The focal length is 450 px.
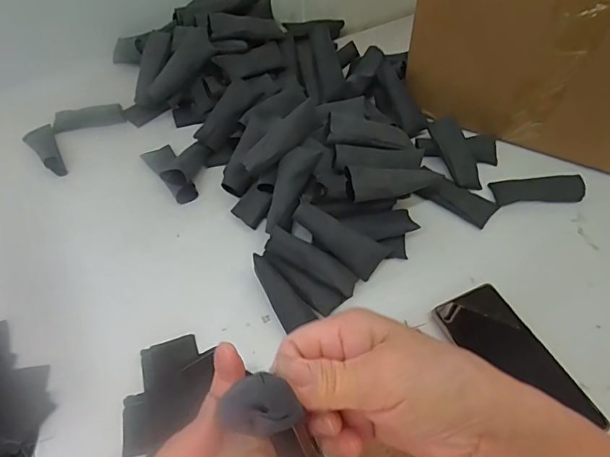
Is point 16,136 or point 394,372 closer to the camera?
point 394,372

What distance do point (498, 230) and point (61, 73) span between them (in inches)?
33.01

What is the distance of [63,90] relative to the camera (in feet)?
2.50

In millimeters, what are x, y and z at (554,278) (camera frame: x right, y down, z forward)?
(273, 54, 495)

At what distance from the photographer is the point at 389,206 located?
505 mm

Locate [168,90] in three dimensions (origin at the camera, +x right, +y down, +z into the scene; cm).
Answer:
(-18.5, -18.7, 61.3)

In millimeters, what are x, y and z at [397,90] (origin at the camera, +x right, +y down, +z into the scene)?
(127, -191, 626)

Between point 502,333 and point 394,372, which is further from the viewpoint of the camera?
point 502,333

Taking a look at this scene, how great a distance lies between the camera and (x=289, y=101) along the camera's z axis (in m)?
0.59

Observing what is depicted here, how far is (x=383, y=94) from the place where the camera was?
0.64 metres

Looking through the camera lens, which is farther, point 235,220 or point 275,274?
point 235,220

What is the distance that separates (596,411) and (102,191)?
0.59 meters

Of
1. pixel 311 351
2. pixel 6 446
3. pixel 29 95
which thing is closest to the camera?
pixel 311 351

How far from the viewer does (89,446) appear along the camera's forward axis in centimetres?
40.3

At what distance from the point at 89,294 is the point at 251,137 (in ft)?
0.84

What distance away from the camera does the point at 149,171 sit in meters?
0.61

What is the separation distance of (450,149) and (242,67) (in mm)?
298

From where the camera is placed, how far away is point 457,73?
1.887 ft

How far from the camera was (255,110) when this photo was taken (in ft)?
1.99

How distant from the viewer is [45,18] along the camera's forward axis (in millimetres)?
864

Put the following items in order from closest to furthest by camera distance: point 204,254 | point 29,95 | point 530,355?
point 530,355
point 204,254
point 29,95

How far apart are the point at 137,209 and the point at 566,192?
529 mm

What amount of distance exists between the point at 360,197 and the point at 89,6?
0.76 meters
